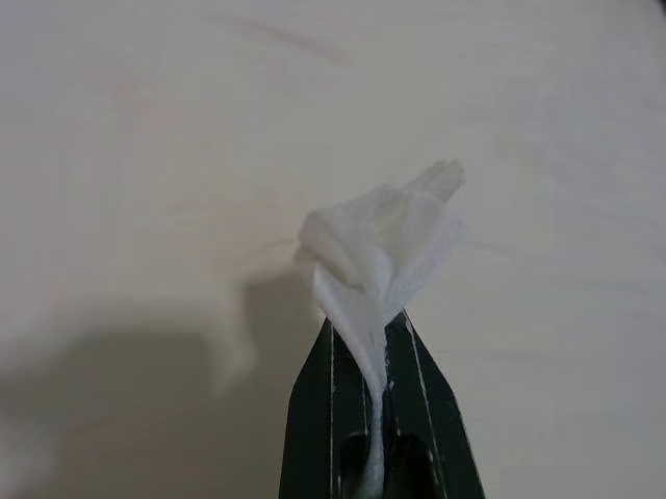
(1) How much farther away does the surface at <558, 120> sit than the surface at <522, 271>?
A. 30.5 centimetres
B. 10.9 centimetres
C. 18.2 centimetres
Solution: B
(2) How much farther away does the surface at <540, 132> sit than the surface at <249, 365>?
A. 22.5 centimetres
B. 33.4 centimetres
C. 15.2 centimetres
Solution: C
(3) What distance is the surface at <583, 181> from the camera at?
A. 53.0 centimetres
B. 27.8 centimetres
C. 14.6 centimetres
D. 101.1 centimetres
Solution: B
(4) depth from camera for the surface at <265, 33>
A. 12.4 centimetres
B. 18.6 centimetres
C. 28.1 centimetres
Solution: C
